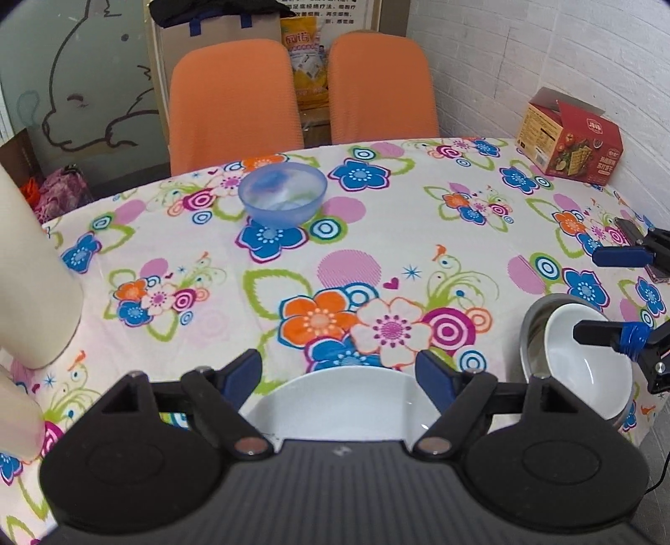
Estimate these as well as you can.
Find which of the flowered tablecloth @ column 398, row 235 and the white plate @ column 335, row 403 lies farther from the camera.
Farther: the flowered tablecloth

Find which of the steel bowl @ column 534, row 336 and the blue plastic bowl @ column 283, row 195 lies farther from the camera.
Farther: the blue plastic bowl

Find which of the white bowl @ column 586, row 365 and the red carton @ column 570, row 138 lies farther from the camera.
Farther: the red carton

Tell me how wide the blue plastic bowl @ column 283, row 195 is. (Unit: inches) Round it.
My estimate is 4 inches.

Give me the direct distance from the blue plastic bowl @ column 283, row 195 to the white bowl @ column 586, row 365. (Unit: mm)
Straight line: 408 millimeters.

